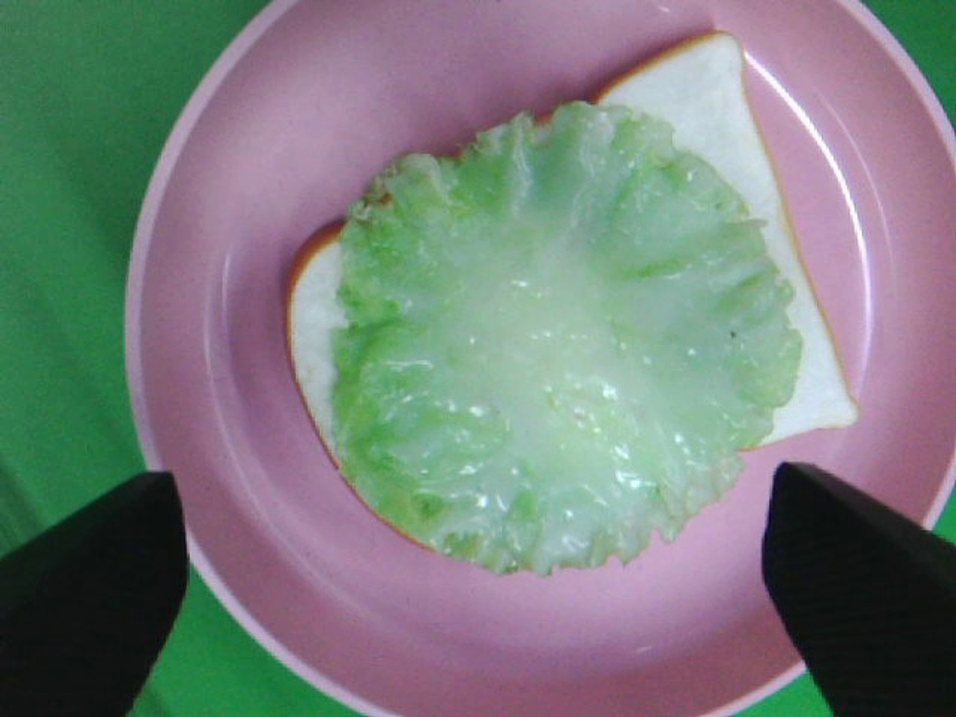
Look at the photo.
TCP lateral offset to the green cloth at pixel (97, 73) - Left: 9 centimeters.
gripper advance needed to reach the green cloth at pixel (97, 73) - 9 centimeters.
